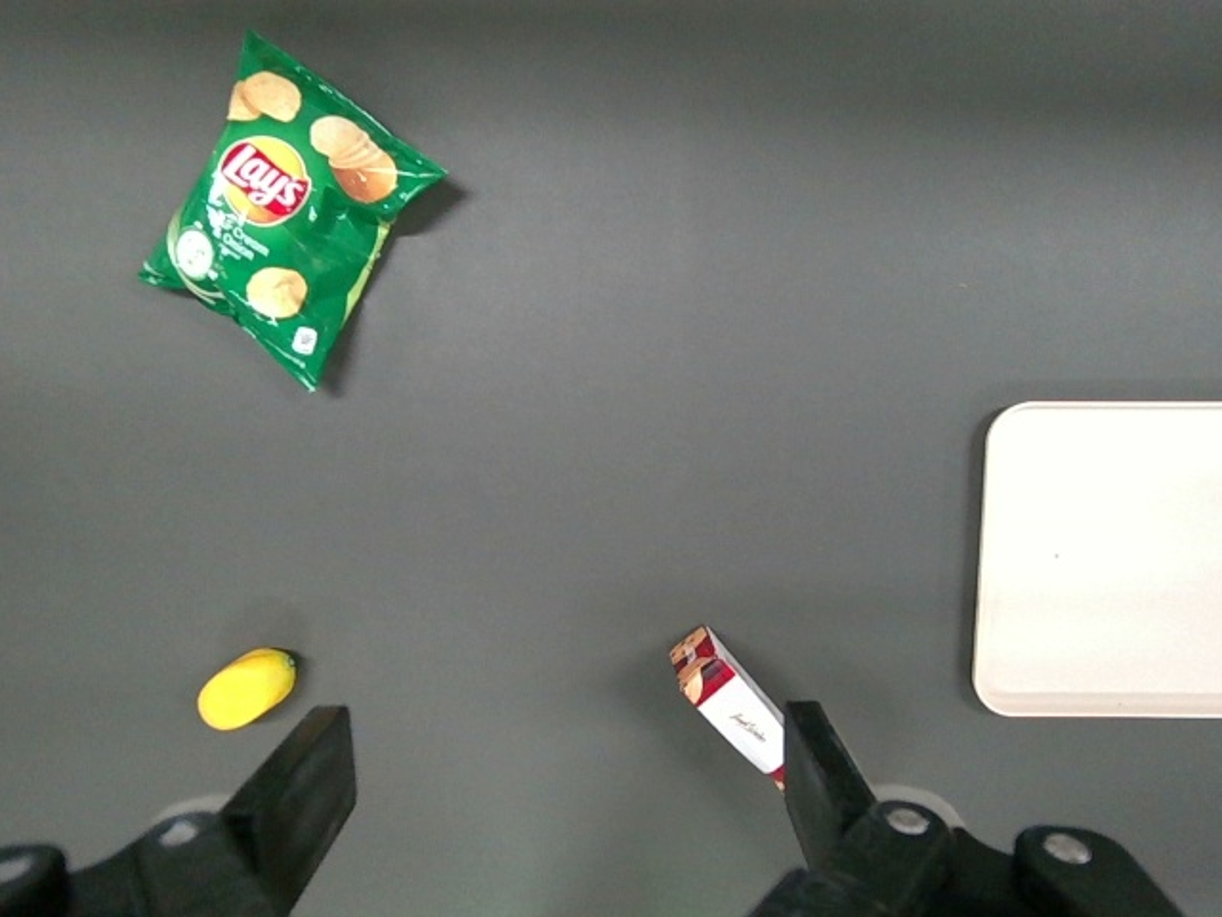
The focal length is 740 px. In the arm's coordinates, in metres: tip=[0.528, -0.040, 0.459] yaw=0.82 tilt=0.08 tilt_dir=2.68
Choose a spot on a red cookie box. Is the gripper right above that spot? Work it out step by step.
Red cookie box: at (732, 702)
Going straight down, the gripper lands at: (611, 483)
Offset right in the picture ~ 0.091 m
Offset up in the picture ~ -0.162 m
Picture right, in the arm's axes = (cos(yaw), sin(yaw)) = (cos(0.82), sin(0.82)) = (0.682, 0.731)
Picture up, in the arm's axes = (-sin(yaw), cos(yaw)) = (-0.731, 0.682)
Move = offset right * picture right + offset up * picture up = 0.091 * (0.682, 0.731) + (-0.162) * (-0.731, 0.682) = (0.180, -0.044) m
New position = tip + move = (0.528, -0.040) + (0.180, -0.044) = (0.708, -0.084) m
Length of the move = sqrt(0.180**2 + (-0.044)**2) = 0.185 m
Lined up (within 0.02 m)? 0.185 >= 0.02, so no
